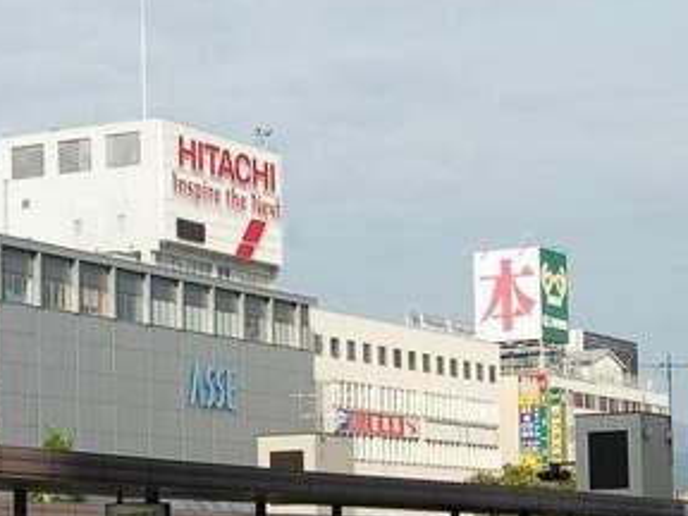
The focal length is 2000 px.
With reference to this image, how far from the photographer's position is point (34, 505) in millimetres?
61603

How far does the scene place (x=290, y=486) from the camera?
48599 mm

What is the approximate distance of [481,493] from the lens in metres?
58.5

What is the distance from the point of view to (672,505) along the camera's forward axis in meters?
68.3

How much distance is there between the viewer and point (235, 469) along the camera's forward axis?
46436mm

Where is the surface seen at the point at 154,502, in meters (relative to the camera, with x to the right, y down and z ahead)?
(-4.22, 5.45, 44.16)

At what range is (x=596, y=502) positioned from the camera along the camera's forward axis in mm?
65012

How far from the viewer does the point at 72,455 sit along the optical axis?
4121 cm

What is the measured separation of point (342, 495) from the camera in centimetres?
5196

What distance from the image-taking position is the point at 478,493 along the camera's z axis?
191 ft
